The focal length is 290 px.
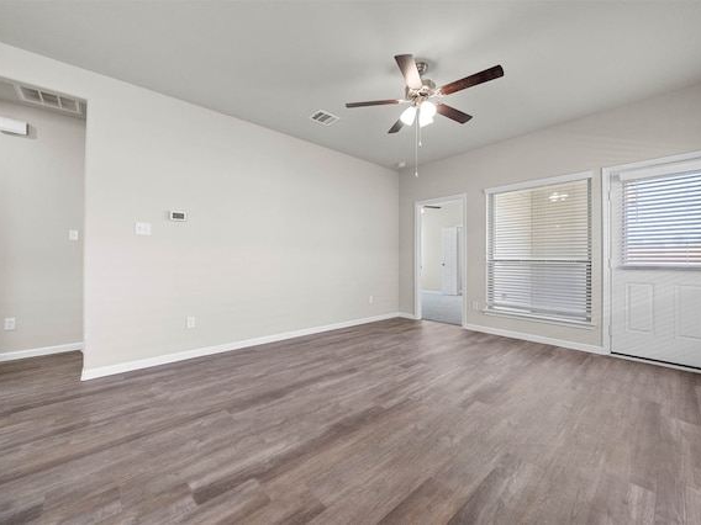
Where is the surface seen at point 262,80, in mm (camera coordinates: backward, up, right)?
(-2940, 1835, -890)

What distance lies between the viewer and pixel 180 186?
3.33m

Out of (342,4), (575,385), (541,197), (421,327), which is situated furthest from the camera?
(421,327)

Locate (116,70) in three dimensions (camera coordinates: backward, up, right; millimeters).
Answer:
(-2796, 1843, -2247)

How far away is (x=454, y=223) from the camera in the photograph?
929 centimetres

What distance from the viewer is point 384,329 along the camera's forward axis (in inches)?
190

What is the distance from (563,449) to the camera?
5.88 feet

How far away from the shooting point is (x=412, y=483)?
1.51m

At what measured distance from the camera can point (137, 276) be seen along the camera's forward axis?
3.06m

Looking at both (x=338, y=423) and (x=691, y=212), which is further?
(x=691, y=212)

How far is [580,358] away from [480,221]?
2.27 meters

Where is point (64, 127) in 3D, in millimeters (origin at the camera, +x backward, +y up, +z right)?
(-3554, 1651, -3493)

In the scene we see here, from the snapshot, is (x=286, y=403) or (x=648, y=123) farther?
(x=648, y=123)

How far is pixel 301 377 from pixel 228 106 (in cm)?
319

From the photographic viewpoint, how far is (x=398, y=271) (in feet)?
19.6

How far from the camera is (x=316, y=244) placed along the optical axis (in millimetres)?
4642

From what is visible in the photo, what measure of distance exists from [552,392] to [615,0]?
9.77ft

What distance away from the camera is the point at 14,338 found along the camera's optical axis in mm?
3309

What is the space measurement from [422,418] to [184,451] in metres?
1.57

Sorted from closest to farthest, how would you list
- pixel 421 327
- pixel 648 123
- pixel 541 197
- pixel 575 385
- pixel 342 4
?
pixel 342 4
pixel 575 385
pixel 648 123
pixel 541 197
pixel 421 327

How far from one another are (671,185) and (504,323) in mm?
2462

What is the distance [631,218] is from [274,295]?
454 centimetres
